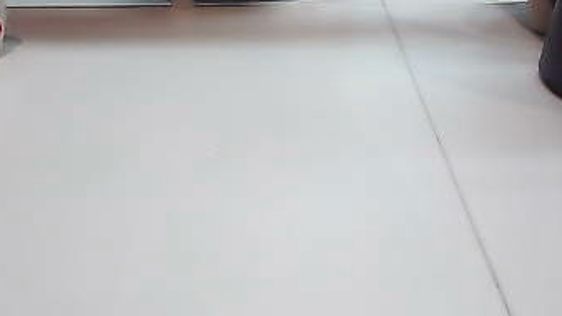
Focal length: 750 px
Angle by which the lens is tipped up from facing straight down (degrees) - 62 degrees
